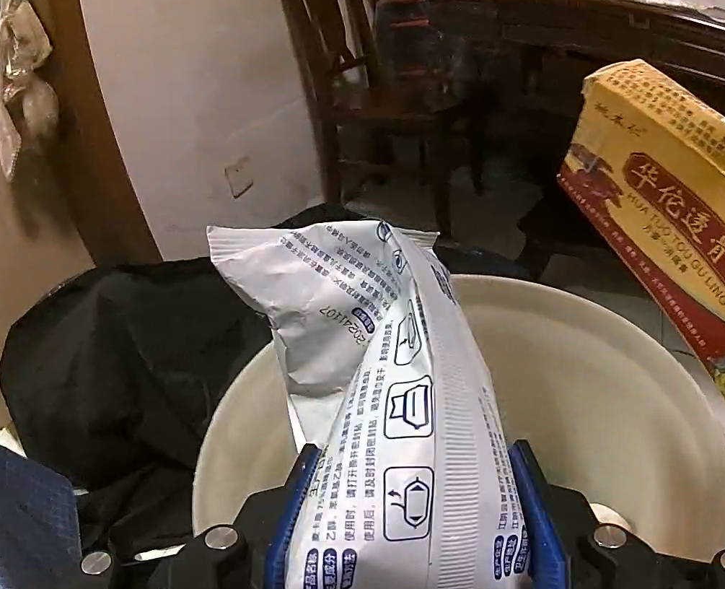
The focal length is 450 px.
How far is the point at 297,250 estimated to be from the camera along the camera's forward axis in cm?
11.5

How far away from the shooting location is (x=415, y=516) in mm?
72

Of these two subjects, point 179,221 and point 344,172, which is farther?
point 344,172

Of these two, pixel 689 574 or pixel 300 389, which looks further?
pixel 300 389

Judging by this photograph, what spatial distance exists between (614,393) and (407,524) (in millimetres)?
205

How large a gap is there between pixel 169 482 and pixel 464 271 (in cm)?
72.0

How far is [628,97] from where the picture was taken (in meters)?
0.104

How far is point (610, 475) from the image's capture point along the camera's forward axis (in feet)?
0.760

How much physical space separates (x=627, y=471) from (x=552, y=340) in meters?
0.095

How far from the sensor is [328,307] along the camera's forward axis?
113mm

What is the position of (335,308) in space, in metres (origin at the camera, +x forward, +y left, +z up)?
(0.113, 0.007, -0.004)

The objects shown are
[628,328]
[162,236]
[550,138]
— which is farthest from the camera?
[550,138]

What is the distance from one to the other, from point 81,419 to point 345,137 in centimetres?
114.8

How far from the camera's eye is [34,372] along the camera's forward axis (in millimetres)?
671

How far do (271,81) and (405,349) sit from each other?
126.1 cm

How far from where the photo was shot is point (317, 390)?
0.119m

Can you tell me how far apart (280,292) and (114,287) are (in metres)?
0.782

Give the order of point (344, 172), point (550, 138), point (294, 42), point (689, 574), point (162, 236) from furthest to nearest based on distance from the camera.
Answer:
point (344, 172) → point (550, 138) → point (294, 42) → point (162, 236) → point (689, 574)

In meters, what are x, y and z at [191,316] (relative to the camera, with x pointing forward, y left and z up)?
(0.839, 0.342, -0.038)

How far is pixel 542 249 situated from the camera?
99.1cm

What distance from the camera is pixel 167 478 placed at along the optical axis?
0.748 m

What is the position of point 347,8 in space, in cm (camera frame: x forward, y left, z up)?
(128.3, 7.9, 97.5)

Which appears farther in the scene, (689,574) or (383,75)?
(383,75)
